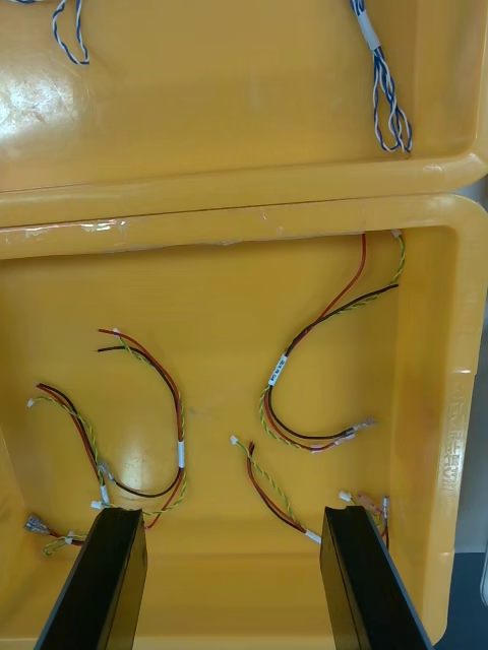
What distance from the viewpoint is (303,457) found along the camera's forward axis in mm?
306

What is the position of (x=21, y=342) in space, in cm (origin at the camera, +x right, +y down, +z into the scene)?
(-15.3, 1.3, 28.6)

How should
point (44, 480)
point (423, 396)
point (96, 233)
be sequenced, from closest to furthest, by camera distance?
point (96, 233) < point (423, 396) < point (44, 480)

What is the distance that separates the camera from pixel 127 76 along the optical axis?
230mm

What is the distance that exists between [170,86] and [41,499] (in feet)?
1.068

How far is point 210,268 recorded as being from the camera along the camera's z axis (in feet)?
0.865

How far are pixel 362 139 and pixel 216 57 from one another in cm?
9.6

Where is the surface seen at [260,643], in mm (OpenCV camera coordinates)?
(18, 227, 282)

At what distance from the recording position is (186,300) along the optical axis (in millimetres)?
271

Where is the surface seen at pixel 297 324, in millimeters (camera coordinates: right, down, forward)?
(42, 0, 272)

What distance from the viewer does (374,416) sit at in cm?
29.2

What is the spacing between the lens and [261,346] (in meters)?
0.279

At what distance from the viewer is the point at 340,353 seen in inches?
10.93

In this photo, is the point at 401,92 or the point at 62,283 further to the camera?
the point at 62,283

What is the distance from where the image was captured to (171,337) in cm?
28.0

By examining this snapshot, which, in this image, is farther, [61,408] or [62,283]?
[61,408]

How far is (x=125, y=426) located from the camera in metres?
0.305

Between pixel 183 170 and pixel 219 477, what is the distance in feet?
0.746

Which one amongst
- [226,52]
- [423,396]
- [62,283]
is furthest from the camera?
[62,283]

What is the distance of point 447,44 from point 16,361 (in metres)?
0.326

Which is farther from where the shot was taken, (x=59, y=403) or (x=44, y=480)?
(x=44, y=480)

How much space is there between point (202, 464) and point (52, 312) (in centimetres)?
15.9

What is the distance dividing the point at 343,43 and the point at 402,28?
0.032 m
